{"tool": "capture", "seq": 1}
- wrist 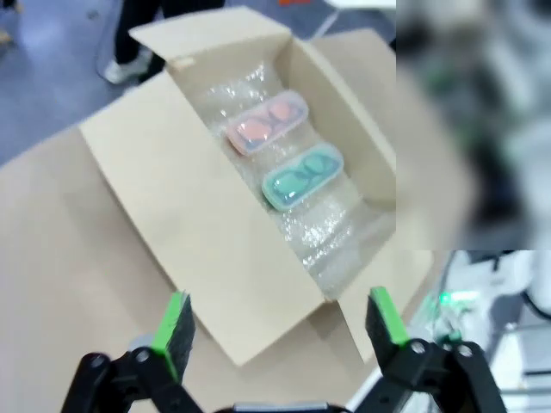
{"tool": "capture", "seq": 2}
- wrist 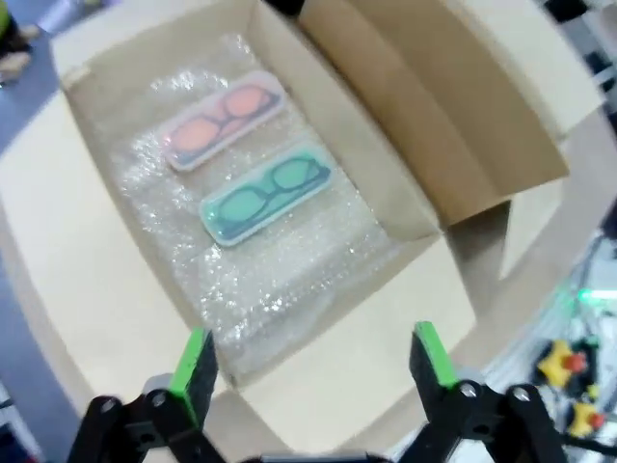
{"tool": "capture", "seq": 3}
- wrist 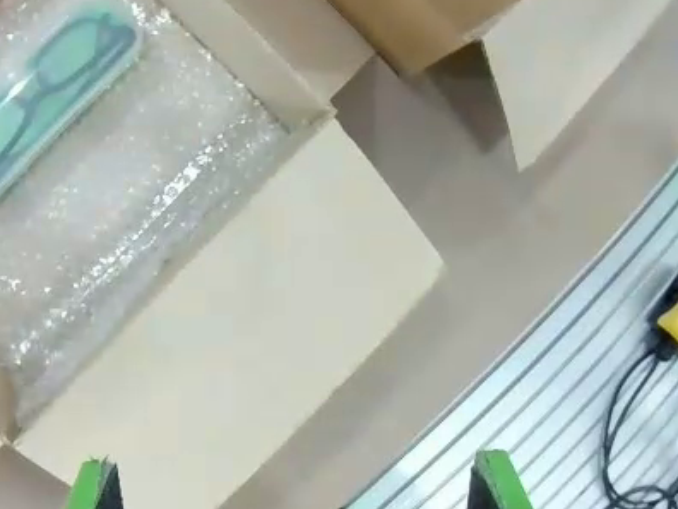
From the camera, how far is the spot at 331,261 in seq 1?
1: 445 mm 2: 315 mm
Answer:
1
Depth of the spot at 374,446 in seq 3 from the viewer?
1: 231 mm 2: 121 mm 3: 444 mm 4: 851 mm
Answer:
3
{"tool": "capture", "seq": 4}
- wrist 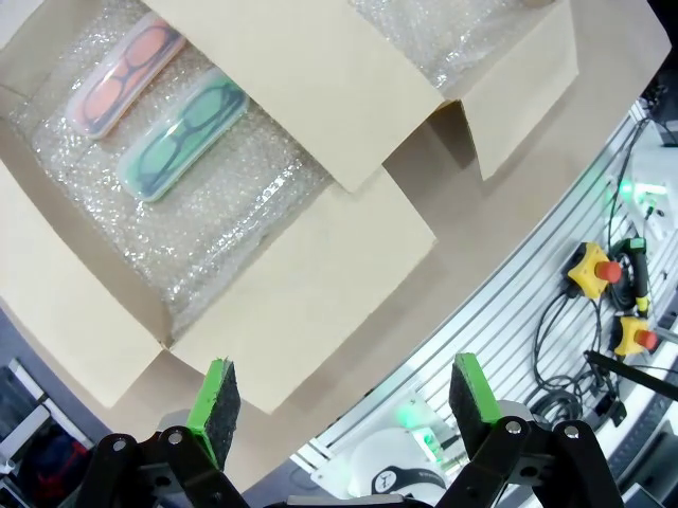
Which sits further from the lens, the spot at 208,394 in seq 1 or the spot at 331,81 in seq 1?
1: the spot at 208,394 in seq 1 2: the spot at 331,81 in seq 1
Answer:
2
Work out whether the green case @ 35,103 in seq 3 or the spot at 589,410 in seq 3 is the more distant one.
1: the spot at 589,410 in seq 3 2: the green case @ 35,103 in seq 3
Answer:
1
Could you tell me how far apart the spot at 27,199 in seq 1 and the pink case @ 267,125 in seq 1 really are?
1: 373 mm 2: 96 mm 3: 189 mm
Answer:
1
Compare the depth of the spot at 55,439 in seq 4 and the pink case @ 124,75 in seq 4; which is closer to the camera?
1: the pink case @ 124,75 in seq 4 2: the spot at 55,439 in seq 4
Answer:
1
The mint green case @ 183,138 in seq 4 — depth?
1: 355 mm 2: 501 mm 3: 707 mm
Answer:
1
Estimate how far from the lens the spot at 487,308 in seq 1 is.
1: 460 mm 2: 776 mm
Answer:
2
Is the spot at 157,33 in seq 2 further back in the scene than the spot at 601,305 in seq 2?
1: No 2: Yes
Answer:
1
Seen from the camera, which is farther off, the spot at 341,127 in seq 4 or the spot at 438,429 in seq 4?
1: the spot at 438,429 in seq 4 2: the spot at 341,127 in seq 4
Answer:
1
